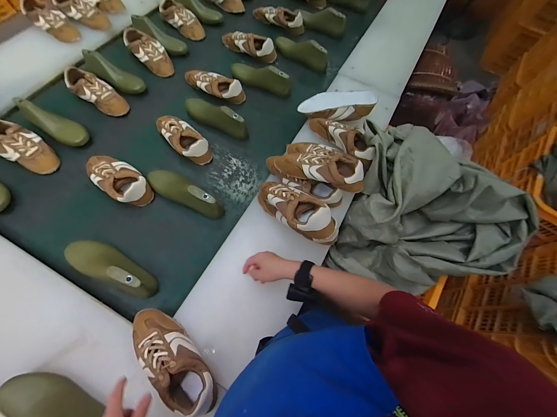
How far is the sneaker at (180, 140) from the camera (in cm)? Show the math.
Edge pixels: (158, 118), (210, 162)
Physical size parallel to the image plane ≈ 21.6 cm
Size in the image = √((210 − 158)² + (162 − 118)²) = 68 px
Focal length ≈ 250 px
Depth = focal length × physical size ÷ size in the image = 250 × 21.6 ÷ 68 = 79.4 cm
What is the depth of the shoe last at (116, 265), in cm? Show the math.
Edge pixels: (65, 247), (158, 286)
Physical size parallel to the image plane ≈ 23.8 cm
Size in the image = √((158 − 65)² + (286 − 247)²) = 101 px
Depth = focal length × physical size ÷ size in the image = 250 × 23.8 ÷ 101 = 58.9 cm
